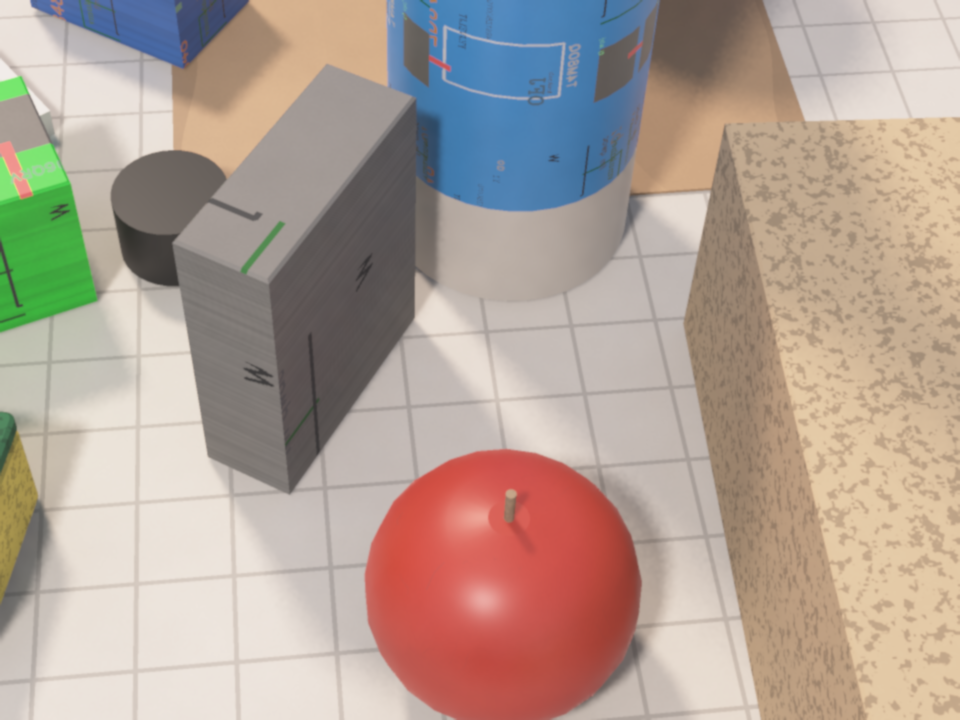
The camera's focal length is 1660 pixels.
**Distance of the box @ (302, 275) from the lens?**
It's roughly 16.1 inches from the lens.

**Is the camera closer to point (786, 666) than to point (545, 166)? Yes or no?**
yes

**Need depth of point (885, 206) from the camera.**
It's roughly 16.7 inches from the lens.

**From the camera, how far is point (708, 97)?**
About 22.4 inches.

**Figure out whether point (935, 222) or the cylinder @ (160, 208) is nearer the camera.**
Point (935, 222) sits closer.

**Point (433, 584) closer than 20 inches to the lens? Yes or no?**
yes

